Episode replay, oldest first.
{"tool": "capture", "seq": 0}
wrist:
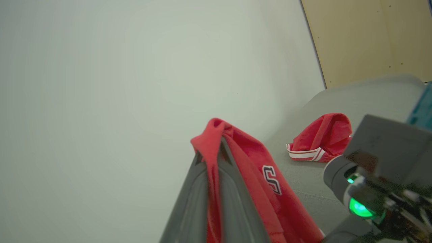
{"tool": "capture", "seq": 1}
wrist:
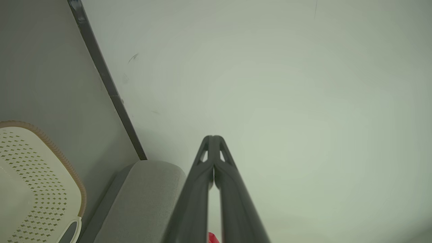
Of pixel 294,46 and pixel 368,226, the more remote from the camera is pixel 368,226.
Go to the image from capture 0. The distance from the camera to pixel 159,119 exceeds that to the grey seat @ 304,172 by 23 centimeters.
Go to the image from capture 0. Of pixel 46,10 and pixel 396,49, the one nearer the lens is pixel 46,10.
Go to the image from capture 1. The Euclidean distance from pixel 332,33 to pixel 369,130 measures 38 centimeters.
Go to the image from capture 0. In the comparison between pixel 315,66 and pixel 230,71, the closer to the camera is pixel 230,71.
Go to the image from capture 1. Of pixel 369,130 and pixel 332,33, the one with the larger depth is pixel 369,130.
